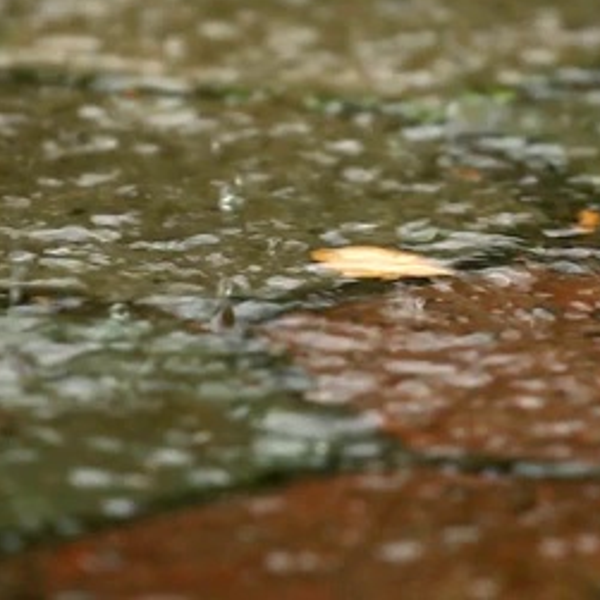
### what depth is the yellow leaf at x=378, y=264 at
That's 0.760 meters.

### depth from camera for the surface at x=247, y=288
0.743 meters.

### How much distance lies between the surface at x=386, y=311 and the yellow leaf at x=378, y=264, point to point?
About 0.030 meters.

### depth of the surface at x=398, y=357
About 0.710 meters.

